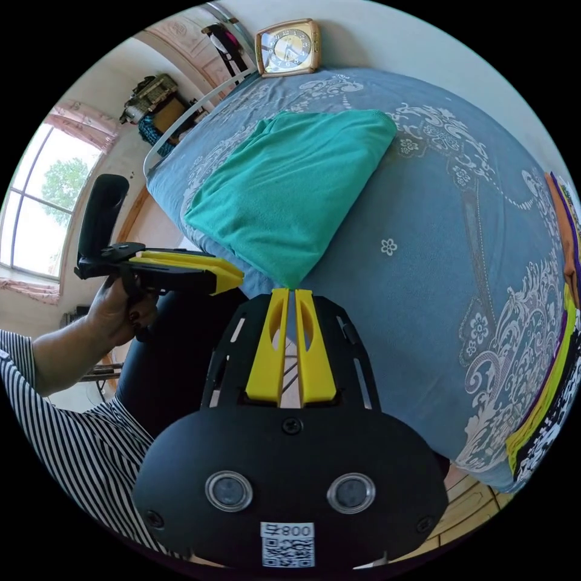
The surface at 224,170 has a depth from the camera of 351 millimetres.
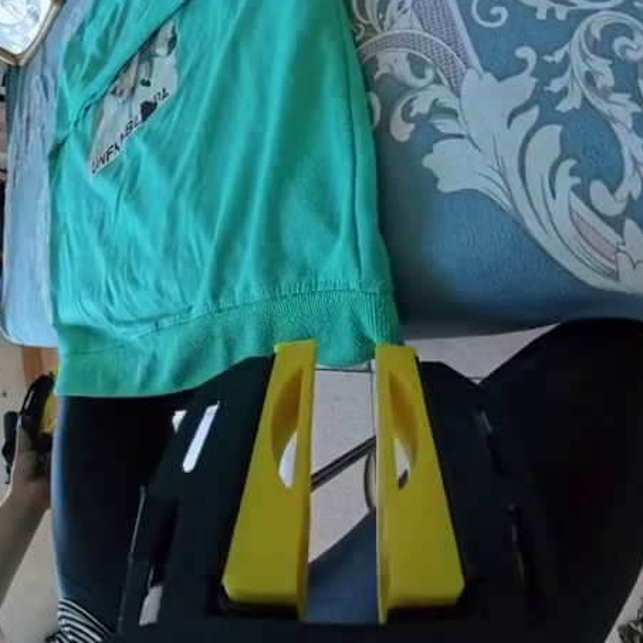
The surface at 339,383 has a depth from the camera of 1159 millimetres.
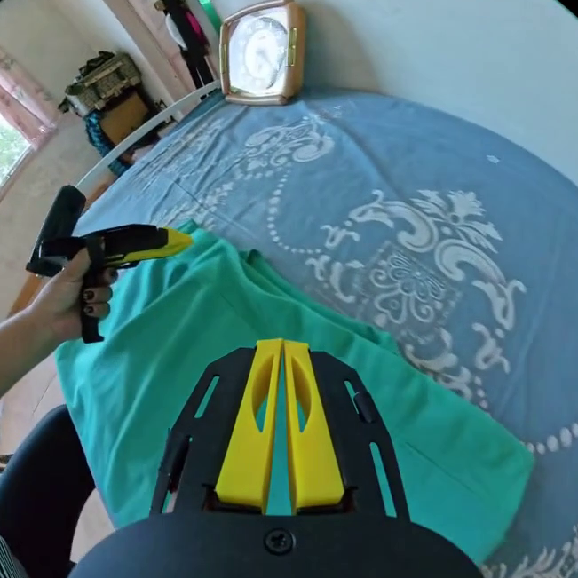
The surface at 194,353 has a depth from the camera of 357 millimetres.
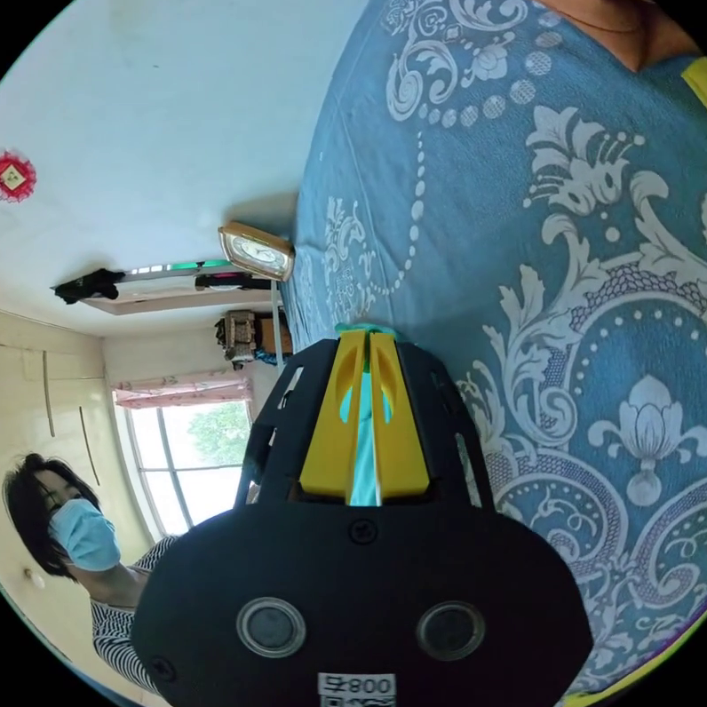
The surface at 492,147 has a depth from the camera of 140 millimetres.
